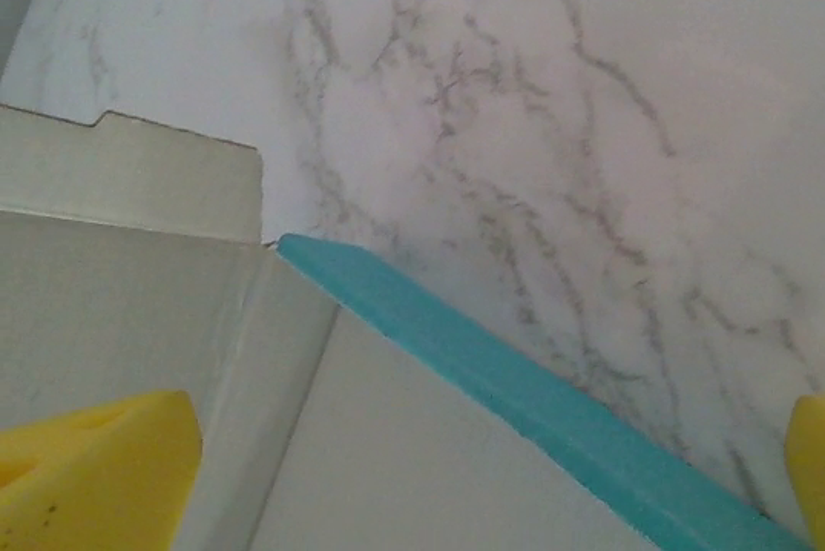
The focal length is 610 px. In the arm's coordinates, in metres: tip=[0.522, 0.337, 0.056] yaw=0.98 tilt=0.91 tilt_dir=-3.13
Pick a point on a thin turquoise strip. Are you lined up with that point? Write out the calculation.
Thin turquoise strip: at (689, 514)
Where the gripper would land if lowered vertically: (537, 418)
Gap right in the picture ≈ 0.023 m
Gap up in the picture ≈ -0.013 m
Picture right, in the arm's axes = (cos(yaw), sin(yaw)) = (cos(0.98), sin(0.98)) = (0.557, 0.830)
Picture up, in the arm's axes = (-sin(yaw), cos(yaw)) = (-0.830, 0.557)
Move = gap right * picture right + gap up * picture up = 0.023 * (0.557, 0.830) + (-0.013) * (-0.830, 0.557) = (0.024, 0.012) m
Goal = tip + move = (0.522, 0.337) + (0.024, 0.012) = (0.546, 0.349) m
Distance to move = sqrt(0.024^2 + 0.012^2) = 0.027 m
Lined up (within 0.02 m)? 0.027 >= 0.02, so no
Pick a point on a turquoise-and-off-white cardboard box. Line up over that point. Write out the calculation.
Turquoise-and-off-white cardboard box: at (374, 427)
Where the gripper would land if lowered vertically: (537, 418)
Gap right in the picture ≈ -0.066 m
Gap up in the picture ≈ -0.007 m
Picture right, in the arm's axes = (cos(yaw), sin(yaw)) = (cos(0.98), sin(0.98)) = (0.557, 0.830)
Picture up, in the arm's axes = (-sin(yaw), cos(yaw)) = (-0.830, 0.557)
Move = gap right * picture right + gap up * picture up = -0.066 * (0.557, 0.830) + (-0.007) * (-0.830, 0.557) = (-0.031, -0.059) m
Goal = tip + move = (0.522, 0.337) + (-0.031, -0.059) = (0.491, 0.278) m
Distance to move = sqrt((-0.031)^2 + (-0.059)^2) = 0.067 m
Already lined up (within 0.02 m)? 0.067 >= 0.02, so no
